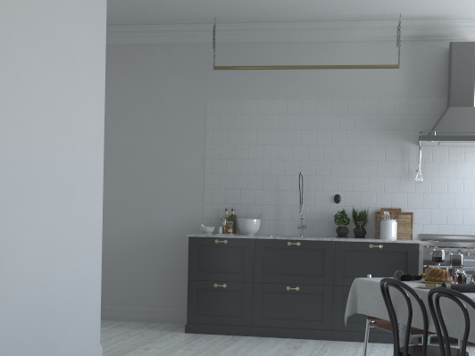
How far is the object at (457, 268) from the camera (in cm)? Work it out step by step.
Edge pixels: (454, 253), (458, 283)
Physical span ≈ 18.8 cm
Span in pixels = √((458 − 454)² + (283 − 253)²) = 30 px
Focal length ≈ 790 px
Depth = focal length × physical span / span in pixels = 790 × 18.8 / 30 = 495.1 cm
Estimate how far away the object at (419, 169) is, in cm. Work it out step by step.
Edge pixels: (419, 145), (418, 183)
Physical span ≈ 39.5 cm
Span in pixels = √((419 − 418)² + (183 − 145)²) = 38 px
Depth = focal length × physical span / span in pixels = 790 × 39.5 / 38 = 821.2 cm
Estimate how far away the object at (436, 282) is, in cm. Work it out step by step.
Edge pixels: (420, 283), (452, 282)
Physical span ≈ 21.6 cm
Span in pixels = √((452 − 420)² + (283 − 282)²) = 32 px
Depth = focal length × physical span / span in pixels = 790 × 21.6 / 32 = 533.2 cm
